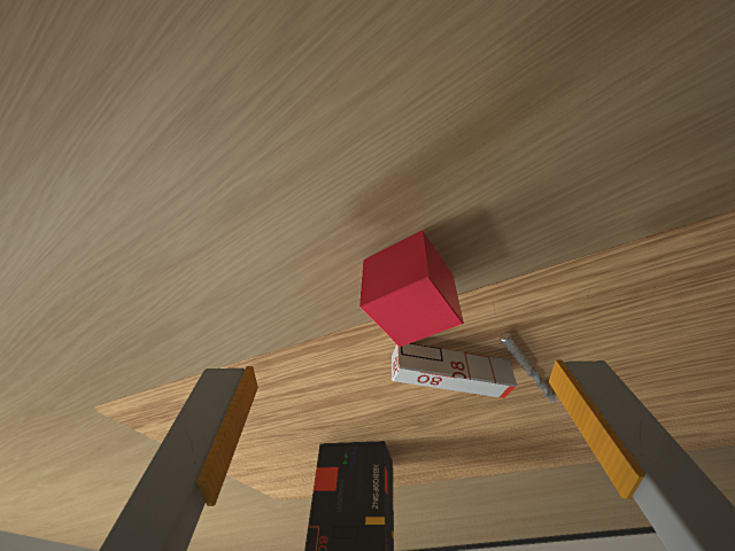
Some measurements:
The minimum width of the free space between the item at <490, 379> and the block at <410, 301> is 3cm.
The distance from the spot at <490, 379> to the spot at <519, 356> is 2cm.
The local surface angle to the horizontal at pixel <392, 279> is 90°.
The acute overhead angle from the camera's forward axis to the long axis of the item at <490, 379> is 81°.
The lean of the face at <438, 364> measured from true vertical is 0°.
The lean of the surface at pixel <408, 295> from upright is 90°.
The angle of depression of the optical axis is 48°.
